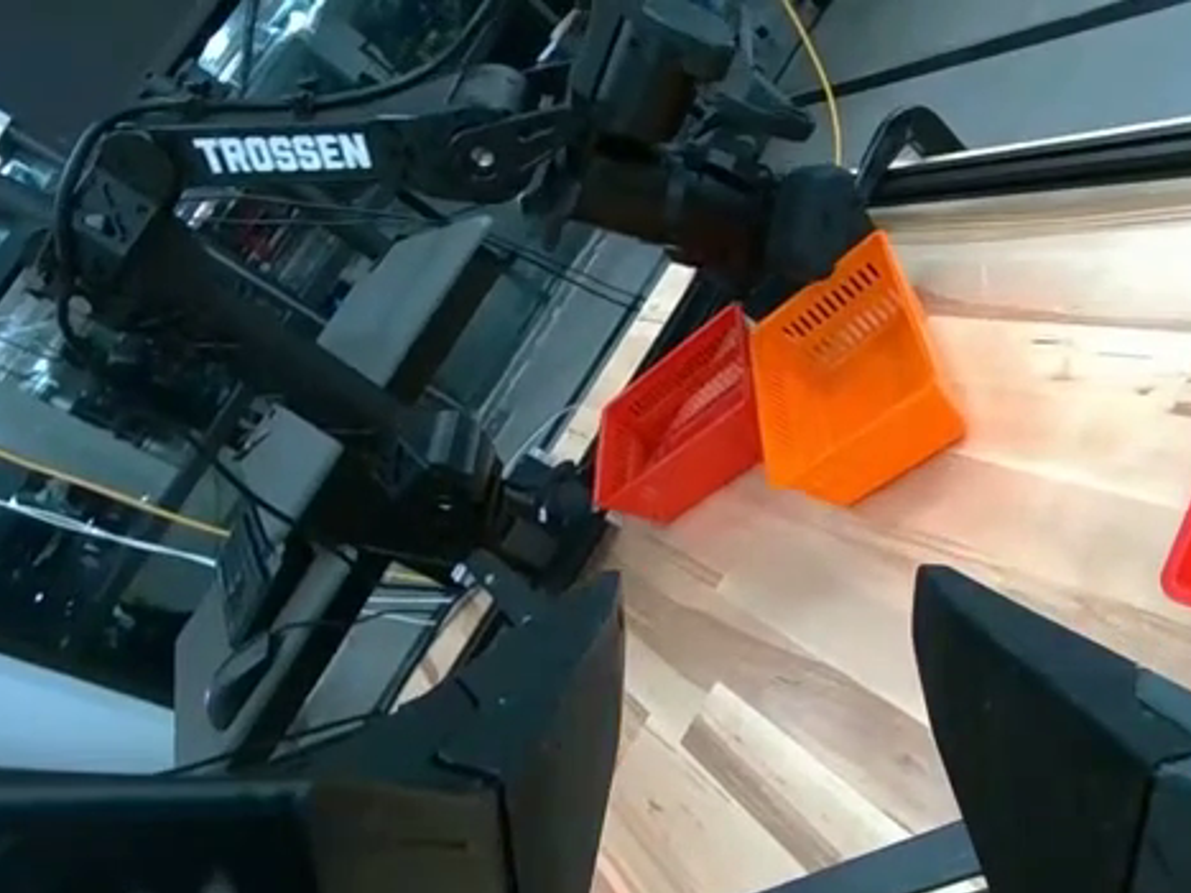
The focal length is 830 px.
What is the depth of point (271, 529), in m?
1.033
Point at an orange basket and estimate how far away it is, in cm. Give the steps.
Pixel: (855, 396)
Edge pixels: (762, 419), (926, 337)
Span in pixels = √((926 − 762)² + (419 − 337)²) = 183 px
Real span ≈ 12.0 cm
Distance = focal length × real span ÷ span in pixels = 830 × 12.0 ÷ 183 = 54.4 cm
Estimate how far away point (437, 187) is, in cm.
47.8
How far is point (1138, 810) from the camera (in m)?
0.061
